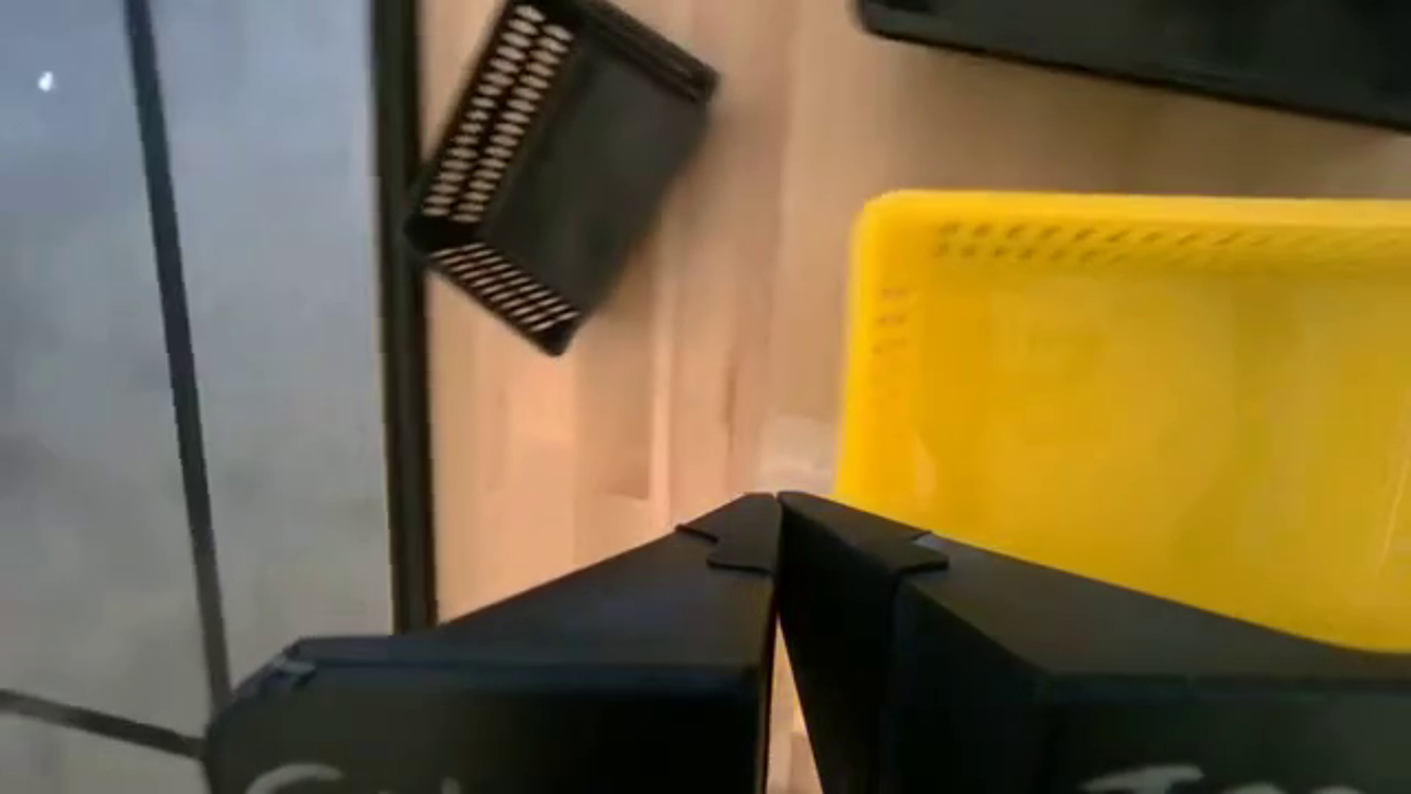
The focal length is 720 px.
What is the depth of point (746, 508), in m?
0.100
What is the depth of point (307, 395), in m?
1.492
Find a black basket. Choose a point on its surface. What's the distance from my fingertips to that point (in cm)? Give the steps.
Where the fingertips would meet: pixel (777, 529), depth ~ 11.0 cm
Black basket: pixel (576, 124), depth ~ 39.3 cm
Forward = object depth - fingertip depth = 39.3 - 11.0 = 28.3 cm
Right of the fingertips ~ -8.5 cm
Down from the fingertips ~ -17.4 cm
Straight-line distance = sqrt(forward**2 + right**2 + down**2) = sqrt(28.3**2 + (-8.5)**2 + (-17.4)**2) = 34.3 cm
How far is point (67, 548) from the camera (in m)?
1.779
